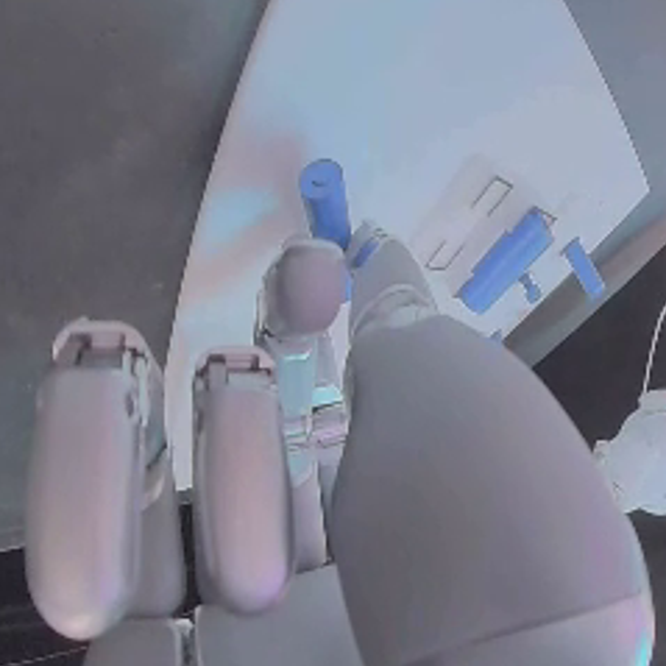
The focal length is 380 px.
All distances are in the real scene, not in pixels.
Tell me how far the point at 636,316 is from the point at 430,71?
0.735m

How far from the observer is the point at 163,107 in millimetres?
95

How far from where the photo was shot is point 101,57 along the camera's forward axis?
77mm

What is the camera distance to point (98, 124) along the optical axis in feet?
0.293

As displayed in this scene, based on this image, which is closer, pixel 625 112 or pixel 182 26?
pixel 182 26

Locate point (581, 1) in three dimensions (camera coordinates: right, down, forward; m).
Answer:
(0.095, -0.108, 0.106)

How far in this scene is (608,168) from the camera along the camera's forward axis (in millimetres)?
212

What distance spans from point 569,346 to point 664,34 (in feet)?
2.165

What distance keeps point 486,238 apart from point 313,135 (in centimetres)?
11.4

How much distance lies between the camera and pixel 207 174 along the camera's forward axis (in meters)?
0.118

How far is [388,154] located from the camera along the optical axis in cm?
13.7

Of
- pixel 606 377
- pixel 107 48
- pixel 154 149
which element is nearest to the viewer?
pixel 107 48

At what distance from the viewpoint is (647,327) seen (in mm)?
568

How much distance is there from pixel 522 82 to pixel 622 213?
0.256 metres

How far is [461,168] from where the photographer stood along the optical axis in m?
0.156

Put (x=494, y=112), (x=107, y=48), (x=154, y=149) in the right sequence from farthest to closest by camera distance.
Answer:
(x=494, y=112), (x=154, y=149), (x=107, y=48)

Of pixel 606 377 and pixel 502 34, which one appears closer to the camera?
pixel 502 34

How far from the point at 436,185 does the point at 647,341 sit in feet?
2.300

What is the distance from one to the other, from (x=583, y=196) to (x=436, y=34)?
7.53 inches

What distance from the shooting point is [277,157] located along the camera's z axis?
0.120 meters

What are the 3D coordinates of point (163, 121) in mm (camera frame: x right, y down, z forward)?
(-51, -49, 98)

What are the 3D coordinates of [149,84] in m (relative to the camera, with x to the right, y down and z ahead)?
(-0.051, -0.053, 0.089)

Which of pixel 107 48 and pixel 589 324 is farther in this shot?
pixel 589 324
